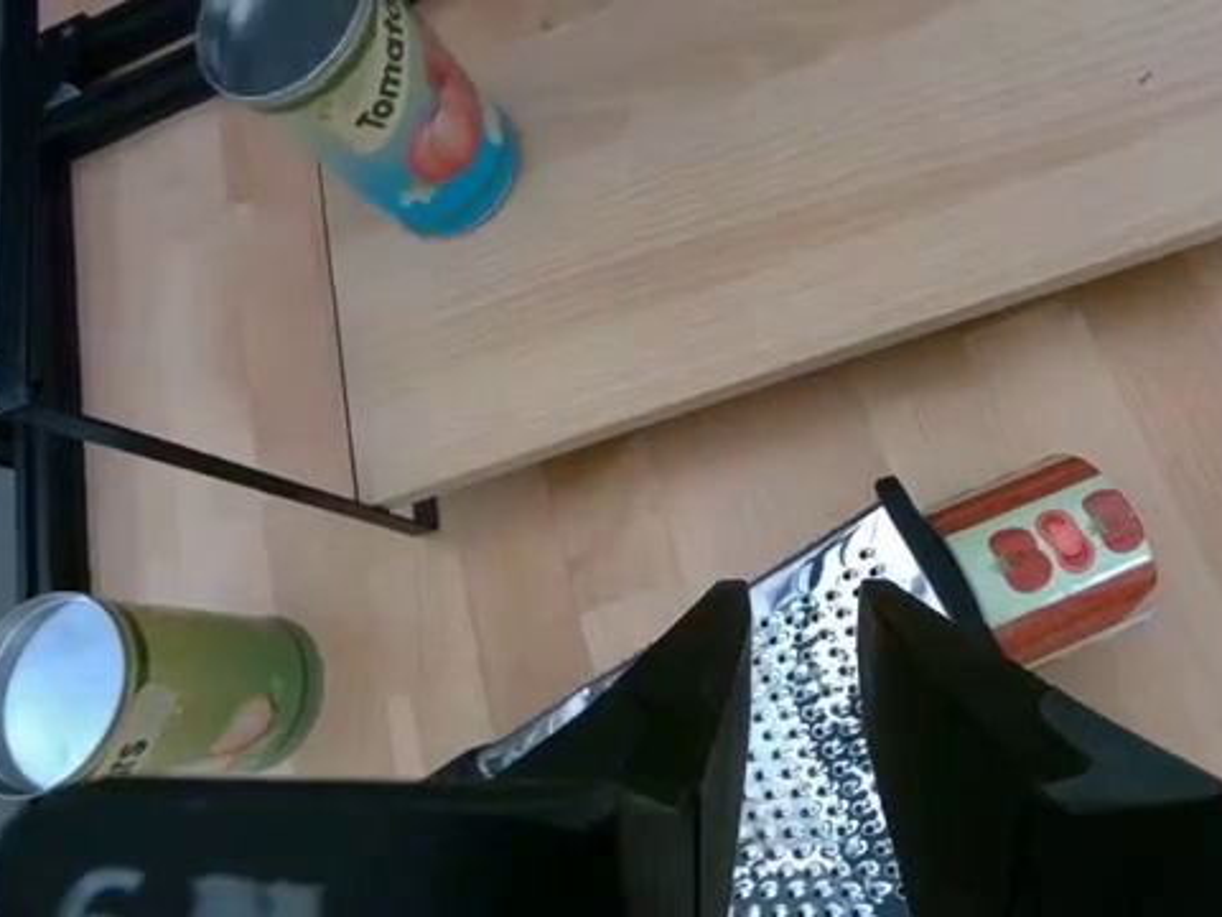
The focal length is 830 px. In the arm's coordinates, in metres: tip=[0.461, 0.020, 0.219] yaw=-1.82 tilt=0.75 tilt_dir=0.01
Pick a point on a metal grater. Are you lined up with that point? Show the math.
Metal grater: pixel (805, 727)
Spot straight below the gripper: (891, 722)
Gap right in the picture ≈ -0.022 m
Gap up in the picture ≈ -0.006 m
Picture right, in the arm's axes = (cos(yaw), sin(yaw)) = (cos(-1.82), sin(-1.82)) = (-0.247, -0.969)
Picture up, in the arm's axes = (-sin(yaw), cos(yaw)) = (0.969, -0.247)
Move = gap right × picture right + gap up × picture up = -0.022 × (-0.247, -0.969) + (-0.006) × (0.969, -0.247) = (0.000, 0.023) m
New position = tip + move = (0.461, 0.020) + (0.000, 0.023) = (0.461, 0.043) m
Length of the move = √(0.000² + 0.023²) = 0.023 m
Lined up (within 0.02 m)? 0.023 ≥ 0.02, so no
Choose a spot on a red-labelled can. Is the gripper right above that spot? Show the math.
Red-labelled can: pixel (1047, 556)
Spot straight below the gripper: (891, 722)
Gap right in the picture ≈ 0.053 m
Gap up in the picture ≈ 0.041 m
Picture right, in the arm's axes = (cos(yaw), sin(yaw)) = (cos(-1.82), sin(-1.82)) = (-0.247, -0.969)
Picture up, in the arm's axes = (-sin(yaw), cos(yaw)) = (0.969, -0.247)
Move = gap right × picture right + gap up × picture up = 0.053 × (-0.247, -0.969) + 0.041 × (0.969, -0.247) = (0.027, -0.061) m
New position = tip + move = (0.461, 0.020) + (0.027, -0.061) = (0.488, -0.041) m
Length of the move = √(0.027² + (-0.061)²) = 0.067 m
Lined up (within 0.02 m)? 0.067 ≥ 0.02, so no
